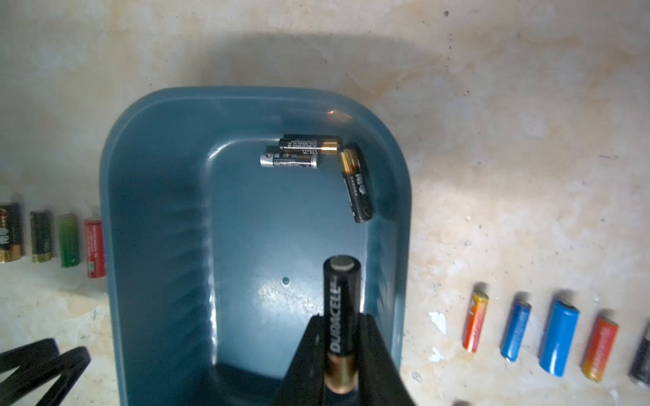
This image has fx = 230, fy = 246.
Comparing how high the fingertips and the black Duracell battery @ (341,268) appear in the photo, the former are lower.
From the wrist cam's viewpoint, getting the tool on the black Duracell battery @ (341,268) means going up.
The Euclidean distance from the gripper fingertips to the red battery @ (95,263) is 224 millimeters.
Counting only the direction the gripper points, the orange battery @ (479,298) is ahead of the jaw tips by 59 millimeters.
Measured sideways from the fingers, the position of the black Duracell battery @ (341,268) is 3 millimeters right.
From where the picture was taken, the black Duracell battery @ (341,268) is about 76 millimeters away.
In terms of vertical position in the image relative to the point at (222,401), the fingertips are further up.
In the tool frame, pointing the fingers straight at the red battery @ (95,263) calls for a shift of 202 millimeters left and 44 millimeters down.
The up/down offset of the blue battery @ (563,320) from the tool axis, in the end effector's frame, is 56 millimeters down.
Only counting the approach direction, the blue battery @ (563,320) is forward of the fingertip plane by 47 millimeters.
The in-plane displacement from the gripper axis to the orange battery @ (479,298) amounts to 108 millimeters right and 48 millimeters down.
